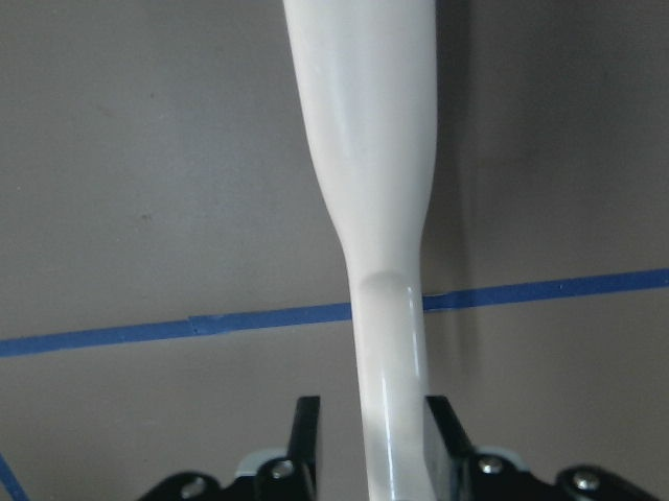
What is the distance between the camera and the spot at (259, 69)?
0.178 m

Depth reading at the handle at pixel (365, 157)?
0.134 m

For this image, determine the depth of the spot at (182, 199).
0.202 m

depth of the spot at (236, 326)
0.229 m

Judge whether the spot at (640, 371) lies more than 0.1 m away from the camera. Yes or no?
yes

